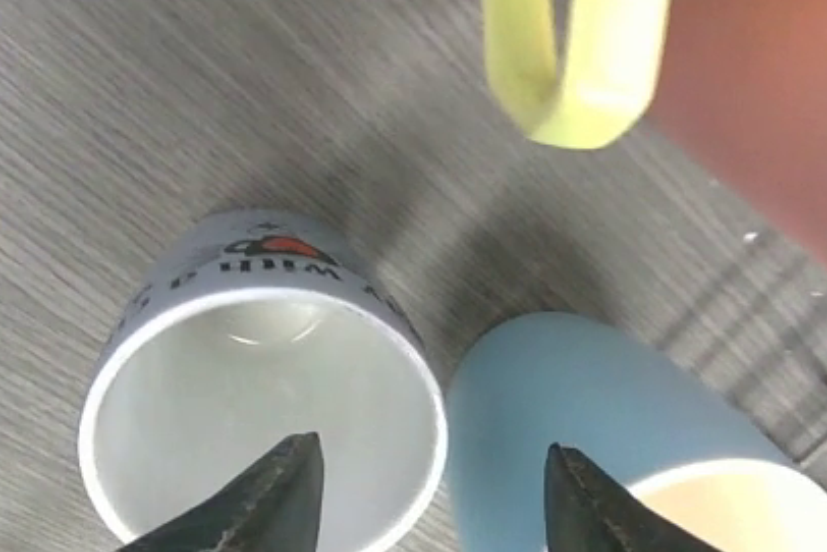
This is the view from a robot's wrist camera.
Question: The pale yellow mug at (579,100) would end up on which side, left or right, if the picture were turned through 180°?
Answer: left

Question: With one ping from a sonar on the camera, would it pick up the echo off the glossy blue mug at (548,379) after the one off the pale yellow mug at (579,100)?
Answer: yes

Question: In a depth map from this camera where larger values mean farther, would the pale yellow mug at (579,100) have a larger value than the glossy blue mug at (548,379)?
Answer: no

Question: Reading the picture as a north-up map, is the pale yellow mug at (579,100) further north than the glossy blue mug at (548,379)?
Answer: yes

Question: Calling sorted(objects, key=lambda o: o.y) on pixel coordinates with y pointing down, which is first, the pale yellow mug at (579,100) or the glossy blue mug at (548,379)?
Answer: the pale yellow mug

